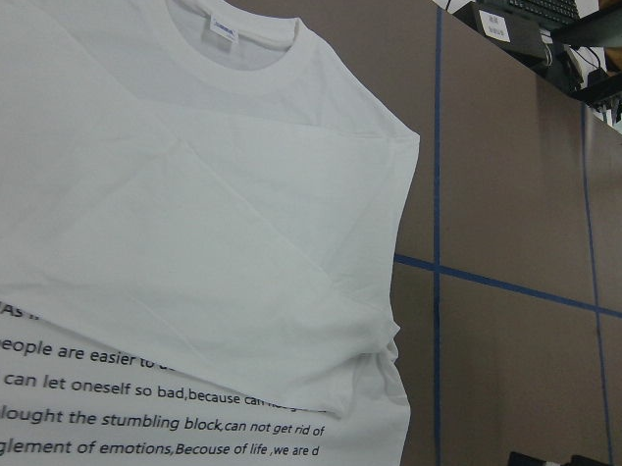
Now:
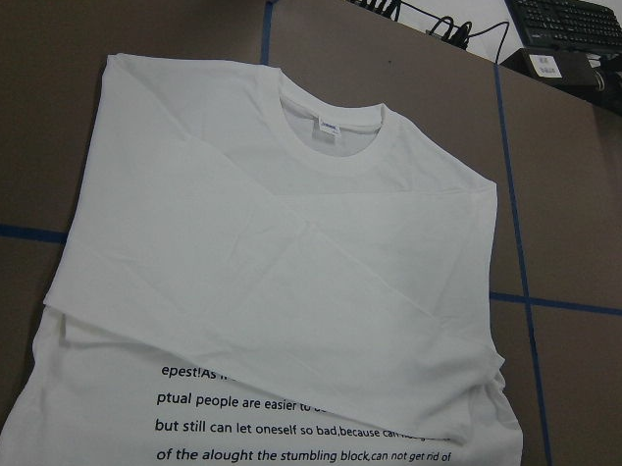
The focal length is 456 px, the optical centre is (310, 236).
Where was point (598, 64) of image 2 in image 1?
[550, 41]
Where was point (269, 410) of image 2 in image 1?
[95, 363]
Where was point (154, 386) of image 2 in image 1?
out of view
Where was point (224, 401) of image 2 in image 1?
[31, 347]
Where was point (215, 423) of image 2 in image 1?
[12, 373]
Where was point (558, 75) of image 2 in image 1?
[507, 38]
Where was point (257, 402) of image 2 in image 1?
[80, 352]
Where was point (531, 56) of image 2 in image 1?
[481, 12]
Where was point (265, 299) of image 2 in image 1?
[107, 226]
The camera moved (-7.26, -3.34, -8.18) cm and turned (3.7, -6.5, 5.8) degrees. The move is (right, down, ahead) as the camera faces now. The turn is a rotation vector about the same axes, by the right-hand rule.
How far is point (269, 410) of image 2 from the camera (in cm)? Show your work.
Same point in image 1: (95, 363)
Lens distortion: small
Corrected for the turn = (95, 363) rotated by (-3.7, 6.5, -5.8) degrees = (166, 407)
Shift in x = 166 − 269 = -103 px
Pixels from centre = 166 − 310 = -144 px
Depth = (focal length × move right − pixels from centre × move ahead) / shift = (456 × (-7.26) − (-144) × (-8.18)) / (-103) = (-3310.56 − 1177.92) / (-103) = -4488.48 / (-103) = 43.6 cm
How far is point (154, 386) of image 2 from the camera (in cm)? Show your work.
Same point in image 1: out of view, so can't triangulate
Depth by eye ≈ 39.2 cm
